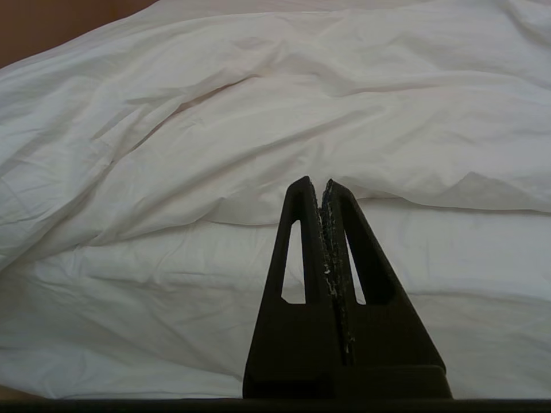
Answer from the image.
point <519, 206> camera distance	15 in
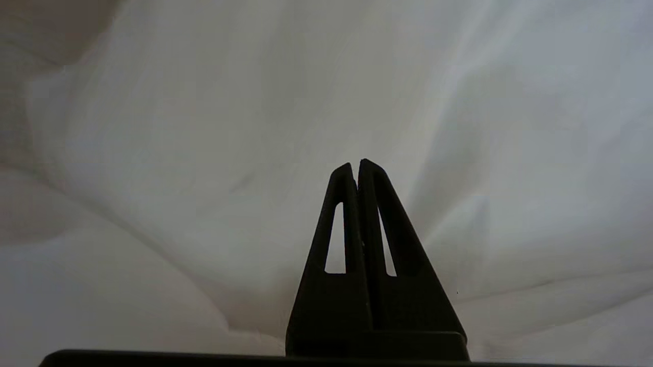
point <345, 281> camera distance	3 in
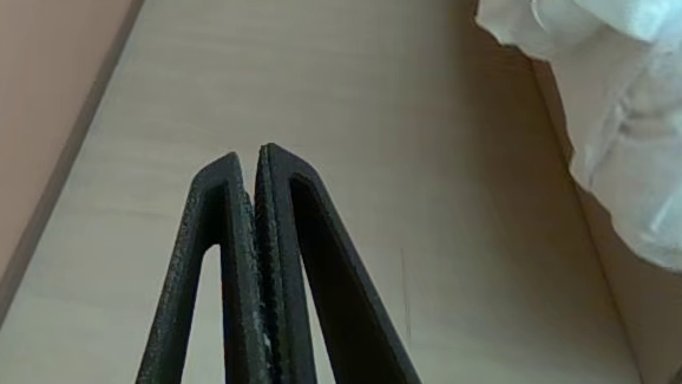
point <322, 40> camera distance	67 in
